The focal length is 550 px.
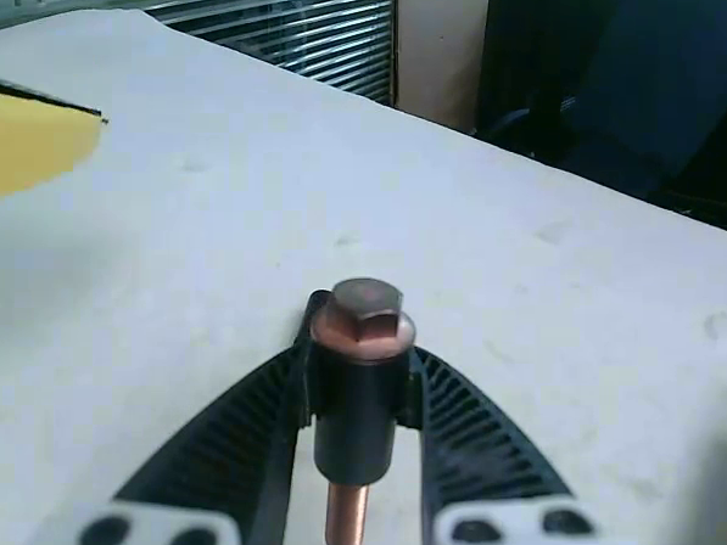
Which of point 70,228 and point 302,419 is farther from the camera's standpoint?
point 70,228

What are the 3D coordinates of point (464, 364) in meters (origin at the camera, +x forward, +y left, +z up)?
(0.277, -0.051, -0.047)

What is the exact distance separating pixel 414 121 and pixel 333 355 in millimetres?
424

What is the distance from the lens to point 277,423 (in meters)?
0.10

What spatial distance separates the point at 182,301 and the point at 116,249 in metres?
0.06

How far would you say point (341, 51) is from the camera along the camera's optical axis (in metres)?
1.04

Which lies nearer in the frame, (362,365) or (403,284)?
(362,365)

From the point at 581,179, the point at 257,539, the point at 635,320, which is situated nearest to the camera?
the point at 257,539

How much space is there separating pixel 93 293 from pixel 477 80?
4.363ft

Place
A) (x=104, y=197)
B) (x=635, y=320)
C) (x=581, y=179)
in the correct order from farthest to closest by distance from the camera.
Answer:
1. (x=581, y=179)
2. (x=104, y=197)
3. (x=635, y=320)

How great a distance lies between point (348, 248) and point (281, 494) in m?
0.25

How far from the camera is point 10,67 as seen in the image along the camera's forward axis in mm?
513

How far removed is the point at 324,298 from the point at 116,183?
0.628ft

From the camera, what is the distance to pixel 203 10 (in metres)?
0.81

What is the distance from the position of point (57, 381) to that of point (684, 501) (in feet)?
0.91

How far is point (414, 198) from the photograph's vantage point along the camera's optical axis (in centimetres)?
39.9

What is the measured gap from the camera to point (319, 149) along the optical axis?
44.5cm

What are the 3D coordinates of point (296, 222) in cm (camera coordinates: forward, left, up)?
(36.2, 4.4, 3.3)

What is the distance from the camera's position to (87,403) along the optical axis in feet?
0.80

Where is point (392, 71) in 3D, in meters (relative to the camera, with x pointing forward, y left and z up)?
(1.142, -0.061, 0.420)

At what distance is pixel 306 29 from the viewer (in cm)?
96.0

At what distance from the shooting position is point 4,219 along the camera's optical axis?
1.106 ft

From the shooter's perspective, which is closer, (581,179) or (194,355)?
(194,355)
